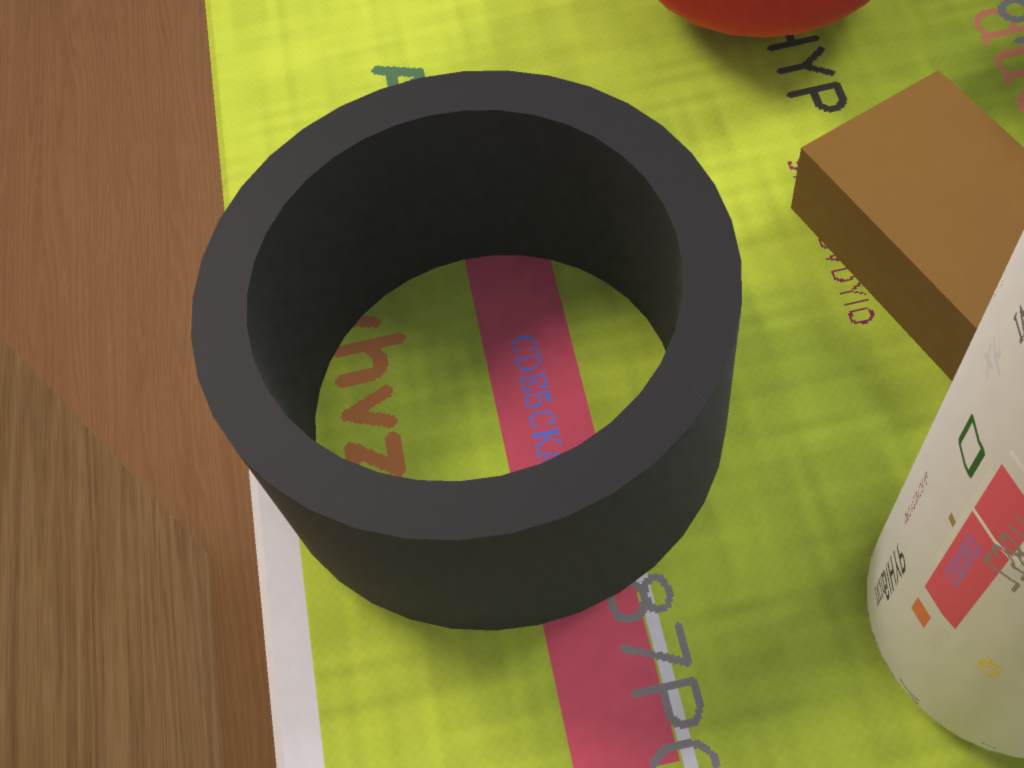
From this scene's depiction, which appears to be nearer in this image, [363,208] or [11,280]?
[363,208]

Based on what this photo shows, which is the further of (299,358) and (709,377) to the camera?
(299,358)

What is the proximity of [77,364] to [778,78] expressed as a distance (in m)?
1.082

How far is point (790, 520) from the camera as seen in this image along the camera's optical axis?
227 millimetres

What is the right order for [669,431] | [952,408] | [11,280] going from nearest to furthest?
[952,408], [669,431], [11,280]

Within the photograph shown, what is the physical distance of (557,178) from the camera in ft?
0.765

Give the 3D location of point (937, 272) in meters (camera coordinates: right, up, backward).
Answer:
(0.082, 0.021, -0.225)

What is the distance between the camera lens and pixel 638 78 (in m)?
0.283

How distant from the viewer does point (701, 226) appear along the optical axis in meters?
0.203

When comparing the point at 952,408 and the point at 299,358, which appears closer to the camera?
the point at 952,408

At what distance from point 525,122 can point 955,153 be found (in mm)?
89

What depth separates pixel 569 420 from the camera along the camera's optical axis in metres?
0.242

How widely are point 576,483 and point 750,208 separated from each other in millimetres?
106

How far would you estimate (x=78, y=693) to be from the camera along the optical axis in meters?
0.752

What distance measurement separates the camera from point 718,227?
20.3 cm

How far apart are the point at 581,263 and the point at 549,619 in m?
0.080

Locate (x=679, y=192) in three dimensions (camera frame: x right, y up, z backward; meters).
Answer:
(0.030, 0.034, -0.207)

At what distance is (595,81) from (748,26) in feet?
0.133

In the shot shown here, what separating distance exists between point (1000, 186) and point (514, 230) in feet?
0.324

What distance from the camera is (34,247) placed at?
130.8 cm

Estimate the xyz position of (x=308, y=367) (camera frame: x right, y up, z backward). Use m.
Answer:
(-0.042, 0.003, -0.243)

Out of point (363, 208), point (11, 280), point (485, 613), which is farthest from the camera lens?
point (11, 280)

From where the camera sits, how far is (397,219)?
0.244m
